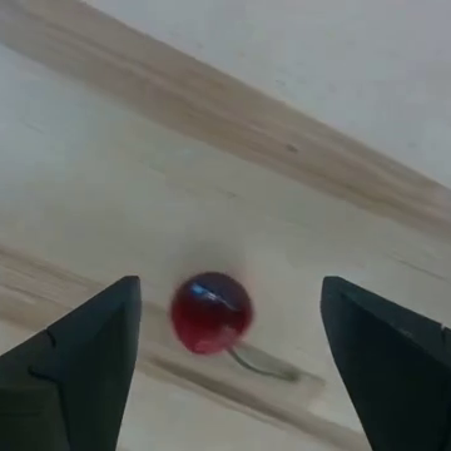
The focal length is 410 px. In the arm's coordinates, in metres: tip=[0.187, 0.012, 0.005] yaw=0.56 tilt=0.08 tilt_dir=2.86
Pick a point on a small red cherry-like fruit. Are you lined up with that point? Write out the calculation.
Small red cherry-like fruit: at (211, 312)
Where the gripper would land: (241, 280)
Error right in the picture ≈ -0.009 m
Error up in the picture ≈ -0.006 m
Picture right, in the arm's axes = (cos(yaw), sin(yaw)) = (cos(0.56), sin(0.56)) = (0.847, 0.531)
Picture up, in the arm's axes = (-sin(yaw), cos(yaw)) = (-0.531, 0.847)
Move = error right × picture right + error up × picture up = -0.009 × (0.847, 0.531) + (-0.006) × (-0.531, 0.847) = (-0.004, -0.010) m
New position = tip + move = (0.187, 0.012) + (-0.004, -0.010) = (0.183, 0.002) m
Distance to move = √((-0.004)² + (-0.010)²) = 0.011 m
Lined up (within 0.02 m)? 0.011 < 0.02, so yes
